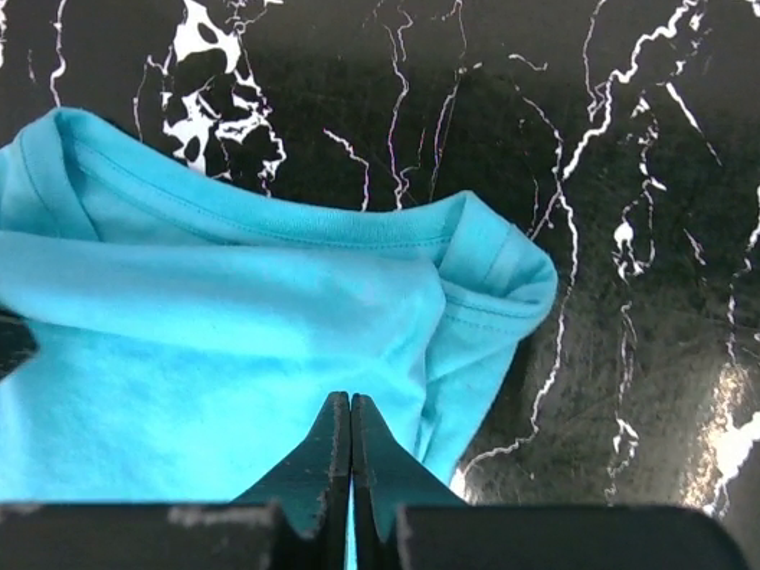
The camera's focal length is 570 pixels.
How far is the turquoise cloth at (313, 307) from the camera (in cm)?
19.0
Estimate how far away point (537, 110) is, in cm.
19.3
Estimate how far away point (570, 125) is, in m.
0.192
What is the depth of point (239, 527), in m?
0.034
